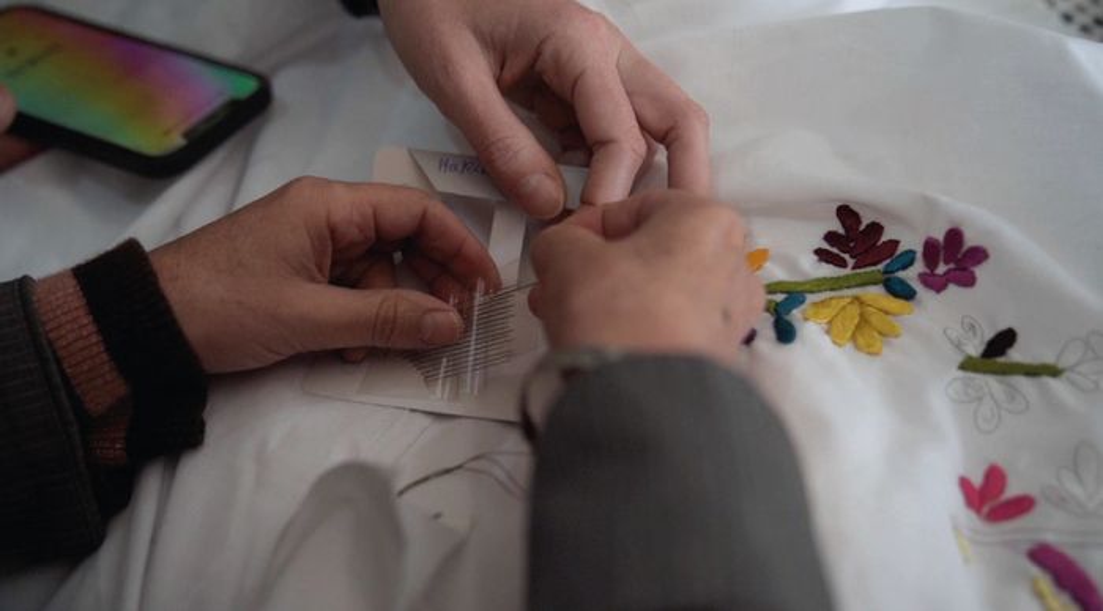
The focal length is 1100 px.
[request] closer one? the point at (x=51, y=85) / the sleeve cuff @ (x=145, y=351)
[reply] The sleeve cuff @ (x=145, y=351).
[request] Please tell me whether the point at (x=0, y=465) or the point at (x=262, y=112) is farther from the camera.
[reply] The point at (x=262, y=112).
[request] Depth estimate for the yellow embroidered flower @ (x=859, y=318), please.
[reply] 43 cm.
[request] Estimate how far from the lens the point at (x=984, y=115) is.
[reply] 47 cm.
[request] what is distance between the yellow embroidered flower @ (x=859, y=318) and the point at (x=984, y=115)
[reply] 11 cm.
